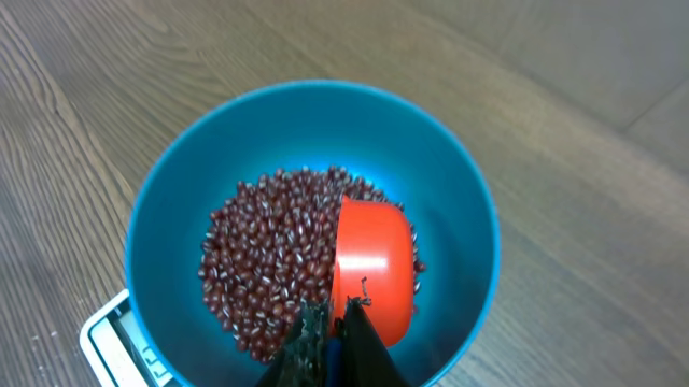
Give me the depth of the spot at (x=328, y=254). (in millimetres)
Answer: about 195 millimetres
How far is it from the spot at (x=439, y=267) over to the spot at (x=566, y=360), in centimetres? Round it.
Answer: about 12 centimetres
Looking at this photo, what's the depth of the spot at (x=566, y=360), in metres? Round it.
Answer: about 0.23 metres
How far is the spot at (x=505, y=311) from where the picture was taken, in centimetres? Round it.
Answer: about 24 centimetres
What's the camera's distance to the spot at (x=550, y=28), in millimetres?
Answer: about 323 millimetres
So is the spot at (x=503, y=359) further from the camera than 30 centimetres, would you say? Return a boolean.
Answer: false
